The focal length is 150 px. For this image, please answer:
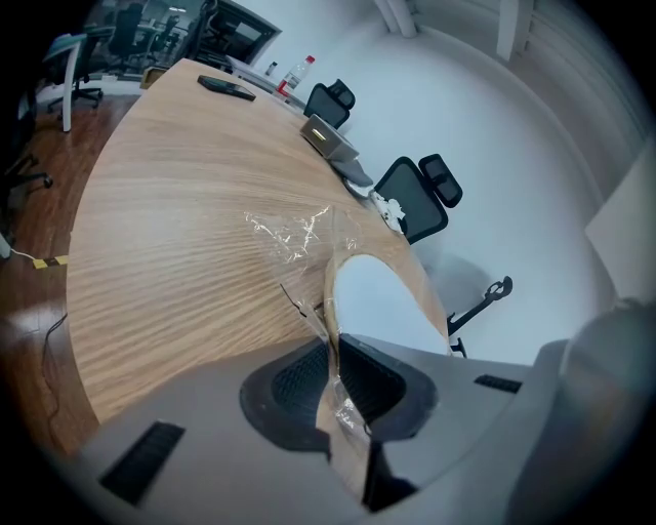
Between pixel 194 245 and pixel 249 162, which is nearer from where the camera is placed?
pixel 194 245

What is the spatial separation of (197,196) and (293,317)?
0.395 feet

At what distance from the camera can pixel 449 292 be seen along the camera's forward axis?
1.246 m

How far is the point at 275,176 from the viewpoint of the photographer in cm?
17.7

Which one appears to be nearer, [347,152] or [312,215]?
[312,215]

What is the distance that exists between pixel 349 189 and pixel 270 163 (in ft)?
0.767

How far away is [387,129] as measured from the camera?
1.248 meters

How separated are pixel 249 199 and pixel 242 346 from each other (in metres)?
0.121

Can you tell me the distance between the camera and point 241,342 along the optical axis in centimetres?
7.3

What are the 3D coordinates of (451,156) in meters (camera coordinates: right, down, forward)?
(1.058, -0.924, 1.006)

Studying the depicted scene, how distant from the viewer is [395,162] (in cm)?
81.5

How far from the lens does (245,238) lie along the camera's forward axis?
0.353ft

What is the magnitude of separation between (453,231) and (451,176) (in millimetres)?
548

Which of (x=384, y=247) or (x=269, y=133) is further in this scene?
(x=384, y=247)

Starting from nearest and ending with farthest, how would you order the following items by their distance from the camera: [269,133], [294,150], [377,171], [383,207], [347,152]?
[269,133], [294,150], [347,152], [383,207], [377,171]

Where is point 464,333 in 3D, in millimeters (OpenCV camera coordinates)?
(1320, 722, 1169)

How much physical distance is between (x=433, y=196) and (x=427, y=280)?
62.0cm

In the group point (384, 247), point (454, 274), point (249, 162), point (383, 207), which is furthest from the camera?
point (454, 274)

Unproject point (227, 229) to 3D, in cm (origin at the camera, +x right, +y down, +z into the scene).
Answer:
(-7.6, -2.3, 9.9)

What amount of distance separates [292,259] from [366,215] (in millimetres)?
288

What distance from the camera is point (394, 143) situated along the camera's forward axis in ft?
4.127

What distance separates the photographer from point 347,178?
1.246 ft

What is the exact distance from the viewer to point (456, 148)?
958mm
